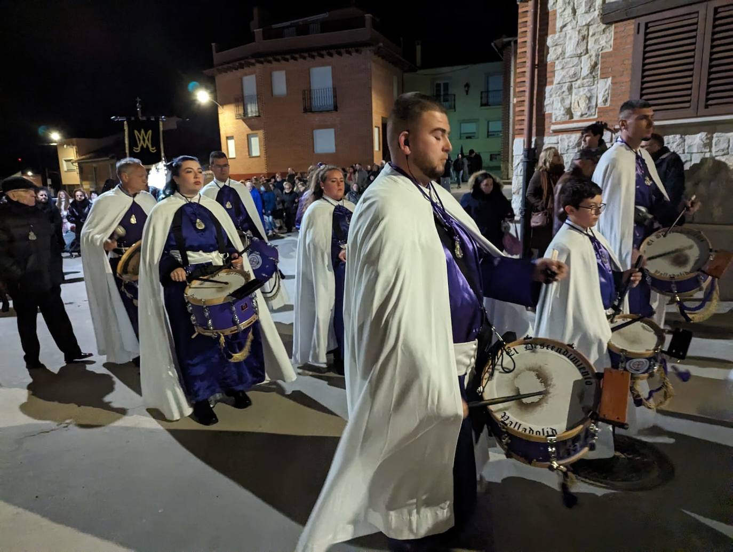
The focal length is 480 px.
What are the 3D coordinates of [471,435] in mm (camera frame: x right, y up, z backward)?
(495, -748, -2271)

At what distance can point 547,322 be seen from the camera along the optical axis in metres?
3.29

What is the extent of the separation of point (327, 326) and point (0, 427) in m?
2.96

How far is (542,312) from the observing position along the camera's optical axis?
336cm

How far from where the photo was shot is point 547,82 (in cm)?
795

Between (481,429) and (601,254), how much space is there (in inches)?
66.0

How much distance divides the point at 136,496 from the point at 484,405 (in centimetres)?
238

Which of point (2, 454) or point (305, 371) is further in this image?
point (305, 371)

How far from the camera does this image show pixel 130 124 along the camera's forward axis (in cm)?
1367

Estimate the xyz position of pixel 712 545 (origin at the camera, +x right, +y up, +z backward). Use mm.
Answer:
(1787, -1391, -2498)

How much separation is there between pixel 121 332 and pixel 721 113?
308 inches

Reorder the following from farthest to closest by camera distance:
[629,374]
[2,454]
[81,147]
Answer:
[81,147] → [2,454] → [629,374]

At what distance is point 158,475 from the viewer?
332cm

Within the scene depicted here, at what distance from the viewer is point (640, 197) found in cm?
454

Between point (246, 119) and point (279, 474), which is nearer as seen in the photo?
point (279, 474)

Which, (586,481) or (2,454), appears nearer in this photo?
(586,481)

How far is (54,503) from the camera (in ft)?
10.1

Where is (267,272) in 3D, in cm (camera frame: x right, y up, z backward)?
(-88, 3, -430)

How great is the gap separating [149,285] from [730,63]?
24.1 feet

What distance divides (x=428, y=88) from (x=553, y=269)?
111ft

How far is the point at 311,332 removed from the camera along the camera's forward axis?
5129mm

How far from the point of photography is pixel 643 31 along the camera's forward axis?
6793 millimetres

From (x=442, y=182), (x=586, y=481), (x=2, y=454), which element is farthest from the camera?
(x=442, y=182)
